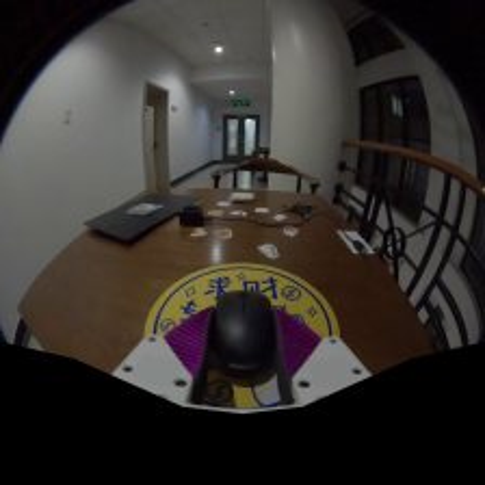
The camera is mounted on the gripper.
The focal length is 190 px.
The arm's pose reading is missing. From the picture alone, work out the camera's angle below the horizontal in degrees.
30°
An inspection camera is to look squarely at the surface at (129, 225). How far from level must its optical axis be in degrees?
88°
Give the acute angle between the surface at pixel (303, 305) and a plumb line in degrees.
90°
